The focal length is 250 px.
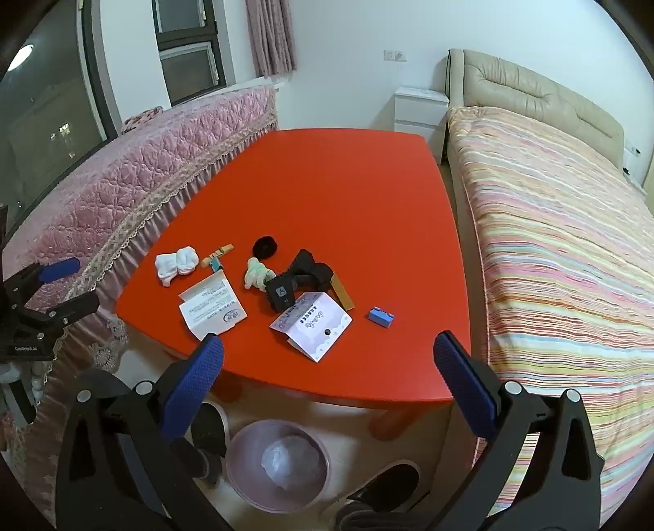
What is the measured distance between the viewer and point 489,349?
0.328 meters

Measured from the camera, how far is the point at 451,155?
1.077 metres

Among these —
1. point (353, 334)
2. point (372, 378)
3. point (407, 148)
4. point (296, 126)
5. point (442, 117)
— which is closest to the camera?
point (372, 378)

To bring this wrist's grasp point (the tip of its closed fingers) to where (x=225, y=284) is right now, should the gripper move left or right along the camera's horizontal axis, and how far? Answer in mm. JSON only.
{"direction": "left", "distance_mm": 116}

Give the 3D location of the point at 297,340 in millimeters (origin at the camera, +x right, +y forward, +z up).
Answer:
(-29, 245, -75)

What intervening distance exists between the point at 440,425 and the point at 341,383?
536mm

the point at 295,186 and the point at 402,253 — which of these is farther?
the point at 295,186

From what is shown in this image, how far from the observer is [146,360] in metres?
0.491

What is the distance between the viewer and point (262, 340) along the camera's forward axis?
268 millimetres

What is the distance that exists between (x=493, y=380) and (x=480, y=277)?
0.454 m

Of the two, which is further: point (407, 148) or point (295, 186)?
point (407, 148)

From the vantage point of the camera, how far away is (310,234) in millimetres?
381

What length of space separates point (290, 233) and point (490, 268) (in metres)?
0.383

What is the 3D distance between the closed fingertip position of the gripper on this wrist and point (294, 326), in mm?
129

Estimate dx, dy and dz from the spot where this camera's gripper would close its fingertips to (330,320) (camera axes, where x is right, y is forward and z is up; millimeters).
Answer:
(3, 136, -22)

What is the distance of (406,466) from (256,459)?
1.233 ft

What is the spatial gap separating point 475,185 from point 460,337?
1.791 ft

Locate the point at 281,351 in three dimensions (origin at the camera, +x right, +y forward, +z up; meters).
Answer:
(-0.048, 0.258, -0.094)

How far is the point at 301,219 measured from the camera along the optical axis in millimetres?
409

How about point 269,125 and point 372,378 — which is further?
point 269,125

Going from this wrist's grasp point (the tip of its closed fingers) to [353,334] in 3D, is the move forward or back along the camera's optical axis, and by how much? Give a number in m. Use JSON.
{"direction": "forward", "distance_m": 0.137}

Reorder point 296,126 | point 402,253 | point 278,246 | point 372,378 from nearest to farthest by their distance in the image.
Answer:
point 372,378, point 402,253, point 278,246, point 296,126

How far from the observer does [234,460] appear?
1.241 feet

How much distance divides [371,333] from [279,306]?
0.351ft

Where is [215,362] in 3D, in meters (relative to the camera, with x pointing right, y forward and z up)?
(-0.047, 0.093, -0.041)

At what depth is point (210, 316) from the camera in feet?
0.828

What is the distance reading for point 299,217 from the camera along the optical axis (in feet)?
1.357
